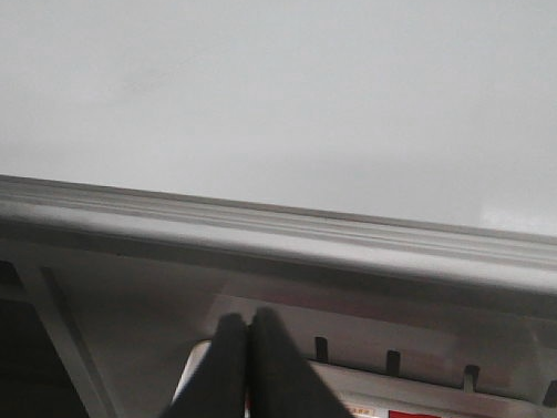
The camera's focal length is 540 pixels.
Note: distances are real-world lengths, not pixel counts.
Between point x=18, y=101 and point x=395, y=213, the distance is 0.17 m.
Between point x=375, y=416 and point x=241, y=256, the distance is 0.14 m.
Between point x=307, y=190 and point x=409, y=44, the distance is 0.07 m.
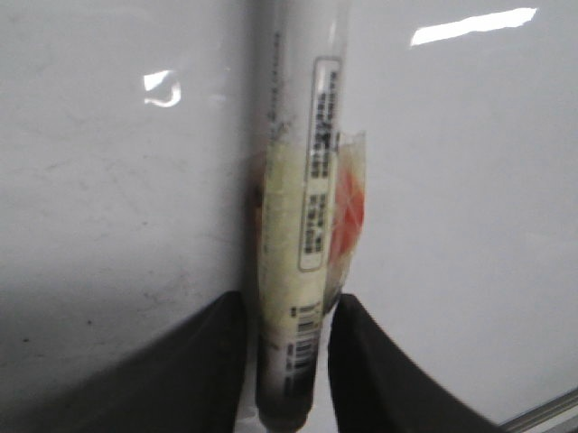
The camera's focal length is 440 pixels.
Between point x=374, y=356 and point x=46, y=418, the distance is 0.08 m.
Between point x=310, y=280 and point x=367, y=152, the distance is 0.04 m.
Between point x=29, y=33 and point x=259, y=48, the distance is 0.05 m.
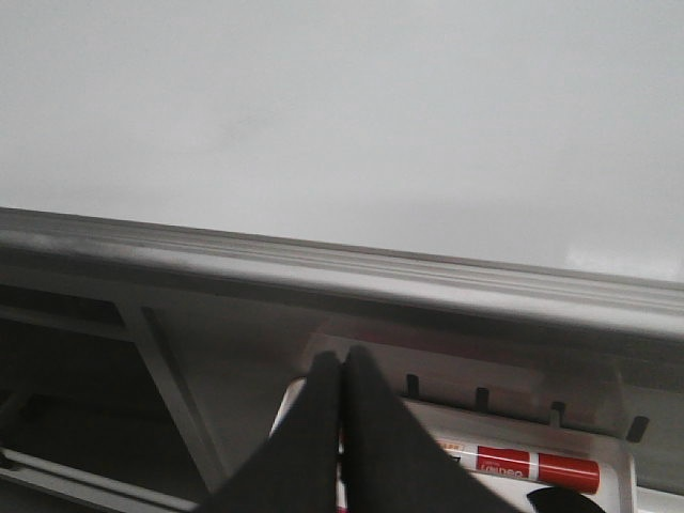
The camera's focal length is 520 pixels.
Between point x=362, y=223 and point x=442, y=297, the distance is 0.04 m.
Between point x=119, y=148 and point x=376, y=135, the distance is 0.12 m.
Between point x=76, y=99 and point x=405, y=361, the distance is 0.21 m.
